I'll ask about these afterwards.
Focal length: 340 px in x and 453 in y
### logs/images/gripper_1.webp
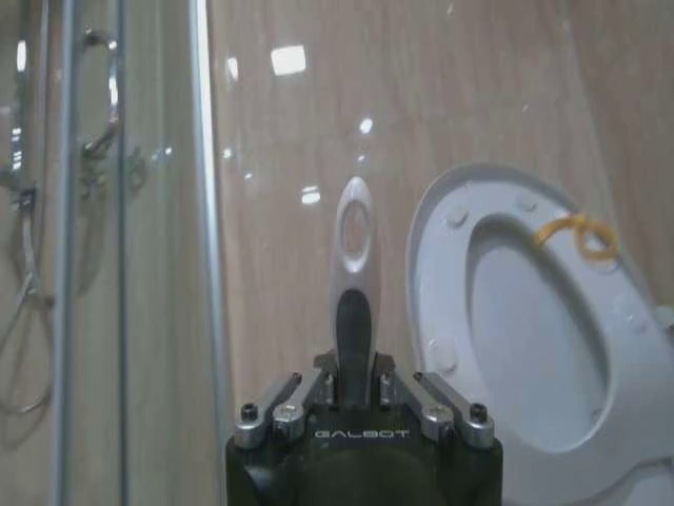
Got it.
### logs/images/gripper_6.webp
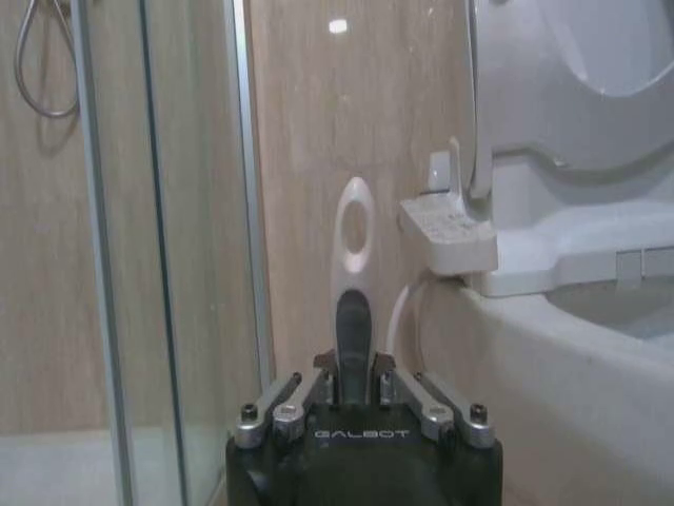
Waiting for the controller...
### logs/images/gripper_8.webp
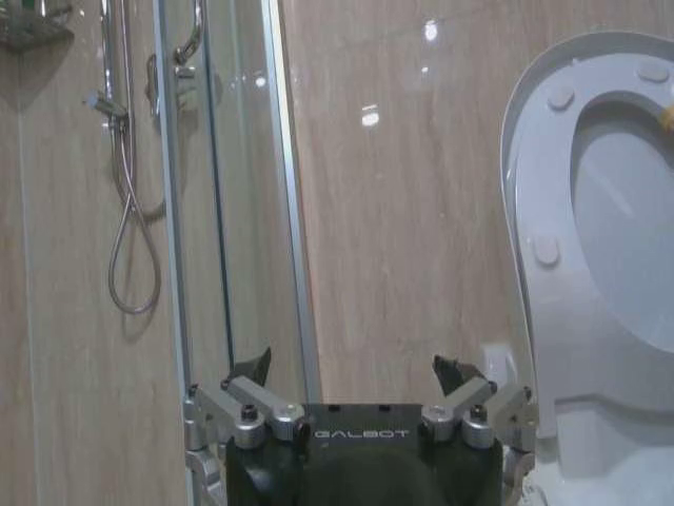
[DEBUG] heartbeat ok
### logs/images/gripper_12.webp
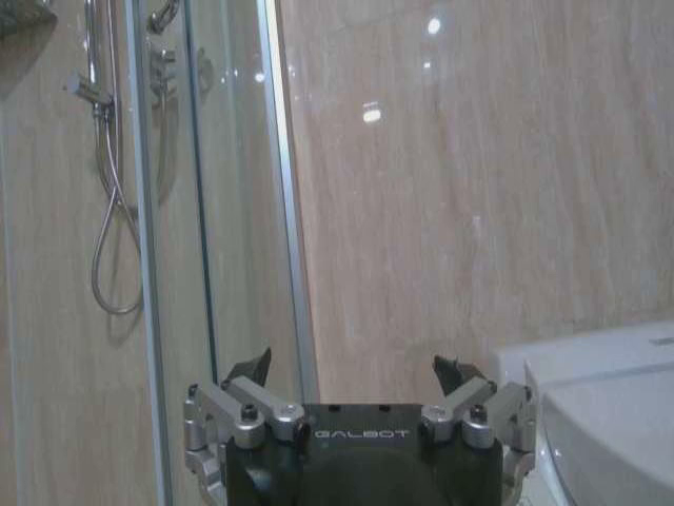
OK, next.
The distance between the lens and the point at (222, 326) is 46 cm.
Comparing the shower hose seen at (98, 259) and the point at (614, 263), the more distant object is the shower hose seen at (98, 259).
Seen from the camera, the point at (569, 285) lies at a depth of 70 cm.
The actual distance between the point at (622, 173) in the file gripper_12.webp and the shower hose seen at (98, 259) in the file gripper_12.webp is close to 126 cm.
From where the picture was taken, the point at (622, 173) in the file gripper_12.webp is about 70 cm away.
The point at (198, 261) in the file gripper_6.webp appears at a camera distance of 61 cm.
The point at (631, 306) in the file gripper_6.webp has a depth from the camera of 42 cm.
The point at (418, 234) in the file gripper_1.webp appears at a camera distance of 64 cm.
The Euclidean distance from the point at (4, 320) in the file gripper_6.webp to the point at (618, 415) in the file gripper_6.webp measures 120 cm.
